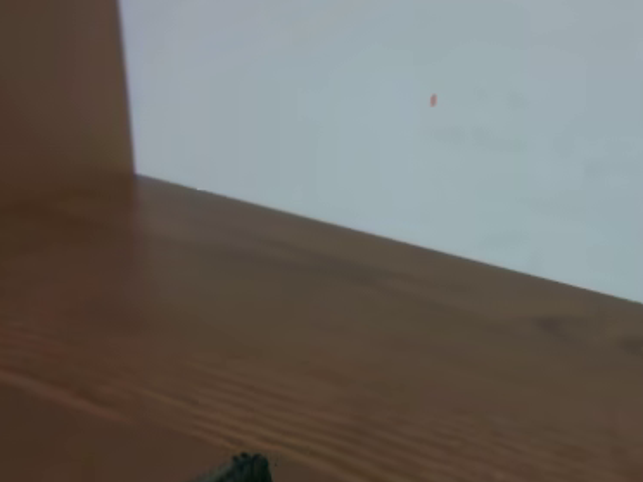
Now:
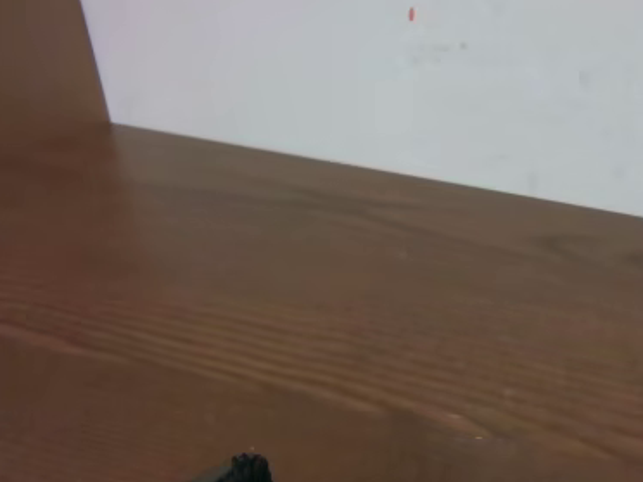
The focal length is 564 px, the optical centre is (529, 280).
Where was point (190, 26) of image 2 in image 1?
[225, 94]
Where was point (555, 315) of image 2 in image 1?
[548, 398]
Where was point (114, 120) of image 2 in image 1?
[139, 171]
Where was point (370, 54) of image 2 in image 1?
[391, 132]
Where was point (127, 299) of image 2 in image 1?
[137, 355]
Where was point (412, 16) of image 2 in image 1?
[433, 102]
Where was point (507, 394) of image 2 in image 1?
[497, 477]
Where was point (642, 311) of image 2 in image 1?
[631, 399]
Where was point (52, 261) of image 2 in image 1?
[70, 311]
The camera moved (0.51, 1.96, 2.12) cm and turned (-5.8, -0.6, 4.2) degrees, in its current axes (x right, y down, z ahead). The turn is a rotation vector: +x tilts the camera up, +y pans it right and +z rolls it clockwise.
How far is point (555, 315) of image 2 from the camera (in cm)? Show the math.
Match in image 1: (548, 398)
Lens distortion: small
Without the rotation = (548, 398) rotated by (5.8, 0.6, -4.2) degrees = (560, 338)
Disparity in y = 338 - 315 = 23 px
Pixels from centre = 338 - 280 = 58 px
Depth = (focal length * move down - pixels from centre * move ahead) / disparity = (564 * 1.96 - 58 * 2.12) / 23 = (1105.44 - 122.96) / 23 = 982.48 / 23 = 42.7 cm
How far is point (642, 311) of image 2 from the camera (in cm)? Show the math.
Match in image 1: (631, 399)
Lens distortion: small
Without the rotation = (631, 399) rotated by (5.8, 0.6, -4.2) degrees = (642, 333)
Disparity in y = 333 - 311 = 22 px
Pixels from centre = 333 - 280 = 53 px
Depth = (focal length * move down - pixels from centre * move ahead) / disparity = (564 * 1.96 - 53 * 2.12) / 22 = (1105.44 - 112.36) / 22 = 993.08 / 22 = 45.1 cm
